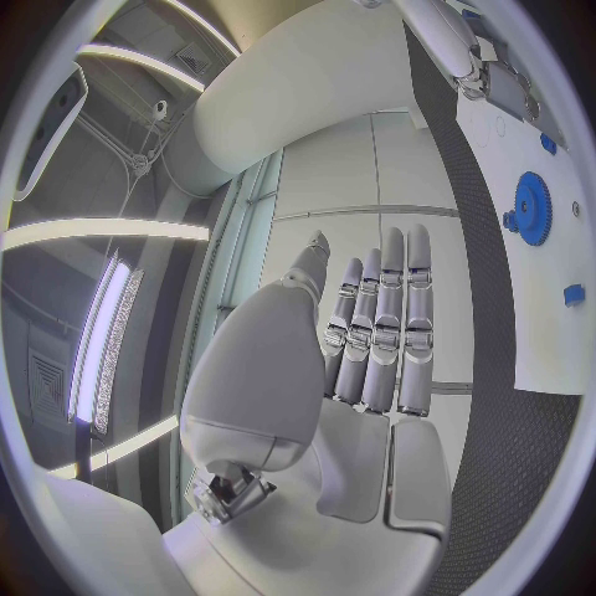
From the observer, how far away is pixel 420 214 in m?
0.838

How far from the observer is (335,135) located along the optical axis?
4.098 ft

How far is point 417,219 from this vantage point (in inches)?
33.07

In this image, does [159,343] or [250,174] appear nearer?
[159,343]

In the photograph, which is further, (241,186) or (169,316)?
(241,186)

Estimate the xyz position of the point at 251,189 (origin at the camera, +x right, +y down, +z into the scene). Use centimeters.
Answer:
(-69.8, -128.0, 213.8)

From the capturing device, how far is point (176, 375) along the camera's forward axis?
1.418 m

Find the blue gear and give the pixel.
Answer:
(530, 209)

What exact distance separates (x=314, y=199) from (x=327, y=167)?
0.283 metres

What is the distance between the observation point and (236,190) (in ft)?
6.374

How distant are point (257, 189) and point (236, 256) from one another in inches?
32.57

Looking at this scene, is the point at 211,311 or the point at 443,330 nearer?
the point at 443,330

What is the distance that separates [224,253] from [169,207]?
809 millimetres

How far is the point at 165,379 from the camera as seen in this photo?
59.33 inches

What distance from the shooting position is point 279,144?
1271 mm

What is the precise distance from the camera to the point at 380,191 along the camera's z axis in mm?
977

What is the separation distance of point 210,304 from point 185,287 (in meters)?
0.342

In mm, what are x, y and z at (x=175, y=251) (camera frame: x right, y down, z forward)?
(-1441, -463, 1596)
